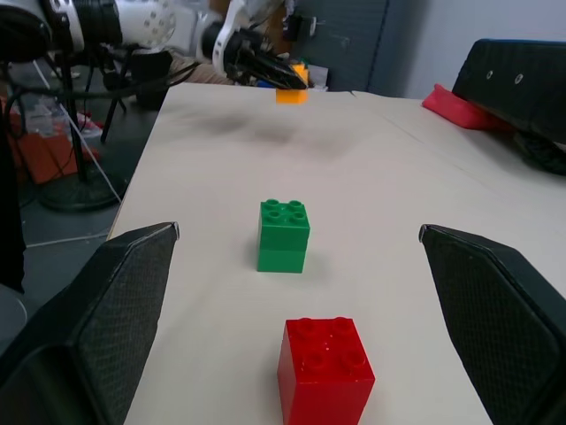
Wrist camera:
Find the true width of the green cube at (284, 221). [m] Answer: ~0.032 metres
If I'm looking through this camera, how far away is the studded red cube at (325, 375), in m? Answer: ~0.132 metres
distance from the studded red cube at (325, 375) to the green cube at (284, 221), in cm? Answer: ~10.8 centimetres
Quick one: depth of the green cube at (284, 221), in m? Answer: ~0.224 metres
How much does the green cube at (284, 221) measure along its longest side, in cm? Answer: ~4.6 centimetres
